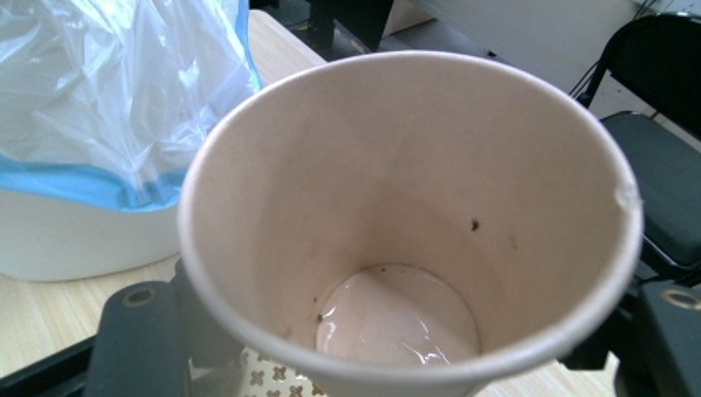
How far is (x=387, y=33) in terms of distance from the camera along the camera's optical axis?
189.5 cm

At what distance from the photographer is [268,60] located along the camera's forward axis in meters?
0.52

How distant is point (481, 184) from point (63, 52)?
0.562 feet

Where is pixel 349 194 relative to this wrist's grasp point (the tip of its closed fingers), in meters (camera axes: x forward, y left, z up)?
(0.022, 0.009, 0.008)

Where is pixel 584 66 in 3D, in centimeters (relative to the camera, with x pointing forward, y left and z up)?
(126.1, -83.0, 46.3)

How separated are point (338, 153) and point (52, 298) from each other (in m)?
0.30

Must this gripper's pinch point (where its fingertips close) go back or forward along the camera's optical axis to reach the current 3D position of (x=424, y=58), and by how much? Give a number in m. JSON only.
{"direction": "back", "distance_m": 0.019}

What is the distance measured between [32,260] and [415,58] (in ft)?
1.02

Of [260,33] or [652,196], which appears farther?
[652,196]

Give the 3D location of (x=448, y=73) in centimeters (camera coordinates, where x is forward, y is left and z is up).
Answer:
(9.4, -2.6, 3.2)

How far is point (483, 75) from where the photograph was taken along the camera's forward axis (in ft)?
0.29

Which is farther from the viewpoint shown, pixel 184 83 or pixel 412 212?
pixel 184 83

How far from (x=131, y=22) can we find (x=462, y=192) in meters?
0.15

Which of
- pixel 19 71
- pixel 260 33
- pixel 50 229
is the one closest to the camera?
pixel 19 71

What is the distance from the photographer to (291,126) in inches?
3.78

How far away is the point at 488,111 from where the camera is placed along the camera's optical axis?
0.09 meters

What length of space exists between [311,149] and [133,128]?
11.4 centimetres

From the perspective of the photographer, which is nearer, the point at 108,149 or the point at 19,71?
the point at 19,71

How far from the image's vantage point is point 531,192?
0.09 metres

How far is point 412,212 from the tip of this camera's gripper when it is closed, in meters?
0.04

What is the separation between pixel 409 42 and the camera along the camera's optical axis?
188.6cm

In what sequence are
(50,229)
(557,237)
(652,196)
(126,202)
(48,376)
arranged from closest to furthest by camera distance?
1. (48,376)
2. (557,237)
3. (126,202)
4. (50,229)
5. (652,196)

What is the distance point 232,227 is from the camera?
0.273 feet

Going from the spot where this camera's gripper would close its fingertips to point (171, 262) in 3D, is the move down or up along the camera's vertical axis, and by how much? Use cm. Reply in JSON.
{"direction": "down", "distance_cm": 5.0}

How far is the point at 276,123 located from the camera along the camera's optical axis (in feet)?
0.30

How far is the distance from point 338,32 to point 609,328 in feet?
6.27

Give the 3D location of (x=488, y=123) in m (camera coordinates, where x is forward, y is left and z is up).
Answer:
(0.095, -0.037, 0.020)
